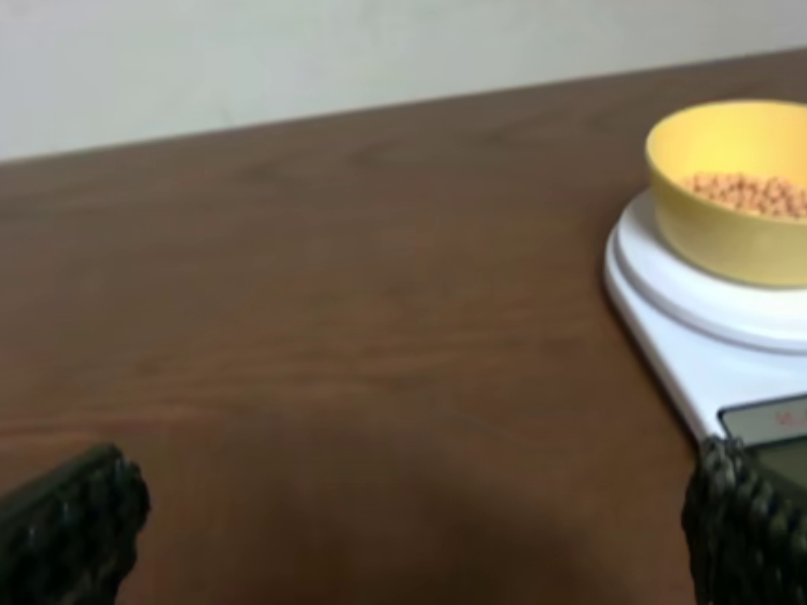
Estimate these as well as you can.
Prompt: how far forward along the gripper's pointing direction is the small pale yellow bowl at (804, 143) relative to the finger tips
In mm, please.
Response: 246 millimeters

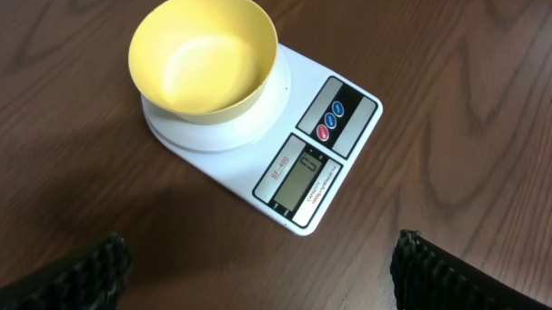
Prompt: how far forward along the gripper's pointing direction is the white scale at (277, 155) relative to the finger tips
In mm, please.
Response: 163 millimeters

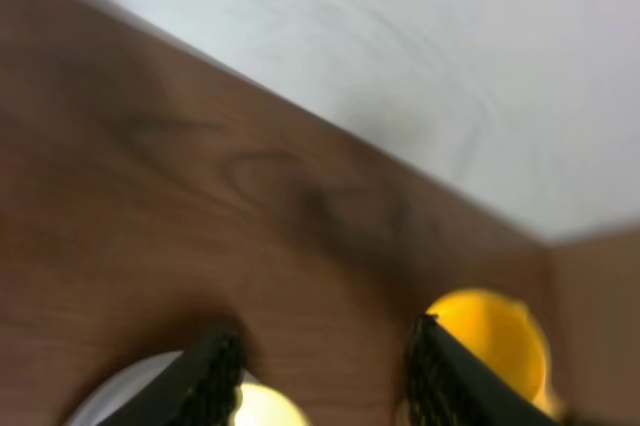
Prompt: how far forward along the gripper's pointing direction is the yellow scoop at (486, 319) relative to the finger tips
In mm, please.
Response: 91 millimeters

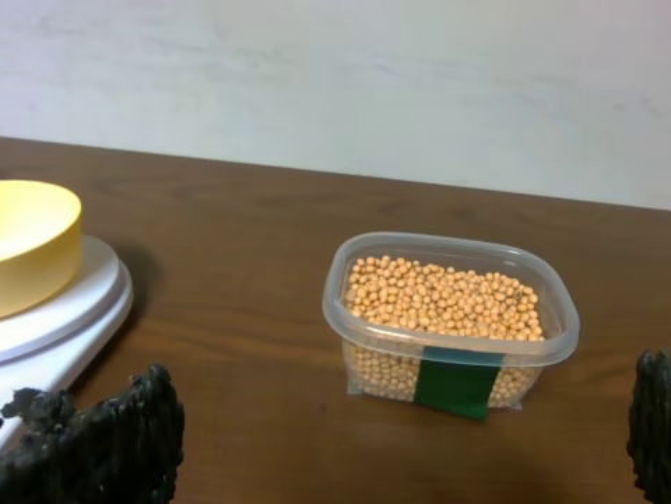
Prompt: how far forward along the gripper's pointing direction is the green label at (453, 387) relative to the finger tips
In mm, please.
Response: 145 millimeters

